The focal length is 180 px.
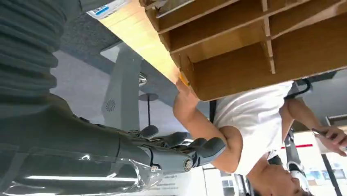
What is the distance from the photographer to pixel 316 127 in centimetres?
79.7

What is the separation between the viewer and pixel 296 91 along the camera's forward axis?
38.41 inches

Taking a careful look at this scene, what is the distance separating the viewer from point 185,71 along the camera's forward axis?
0.752 ft

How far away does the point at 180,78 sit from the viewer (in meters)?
0.457

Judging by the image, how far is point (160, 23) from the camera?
0.604 ft

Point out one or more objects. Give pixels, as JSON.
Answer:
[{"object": "box", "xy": [245, 53]}]

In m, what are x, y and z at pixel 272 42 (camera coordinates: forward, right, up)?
(0.226, 0.127, 0.072)

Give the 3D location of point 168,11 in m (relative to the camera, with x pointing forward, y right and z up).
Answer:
(0.184, -0.006, 0.091)

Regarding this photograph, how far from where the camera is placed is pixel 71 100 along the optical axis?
227.2cm

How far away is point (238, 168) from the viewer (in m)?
0.713

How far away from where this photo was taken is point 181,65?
21.8 centimetres
